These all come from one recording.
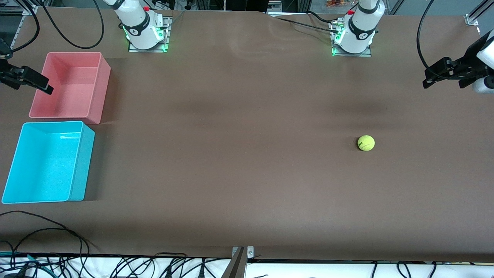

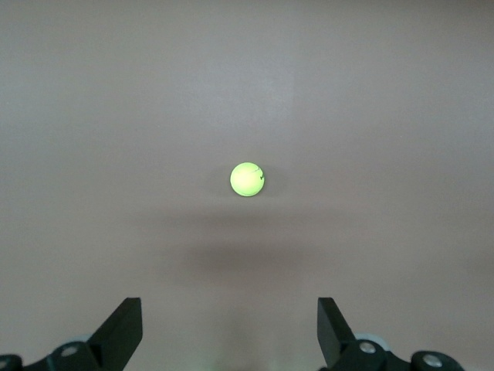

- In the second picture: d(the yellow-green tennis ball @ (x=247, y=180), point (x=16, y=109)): 45.0 cm.
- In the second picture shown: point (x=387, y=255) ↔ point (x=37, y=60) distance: 76.3 cm.
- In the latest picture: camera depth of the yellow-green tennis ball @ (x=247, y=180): 54.7 cm.
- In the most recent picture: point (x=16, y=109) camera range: 55.1 cm.
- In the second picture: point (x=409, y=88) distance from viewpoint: 54.5 cm.
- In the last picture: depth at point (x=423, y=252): 60.6 cm.
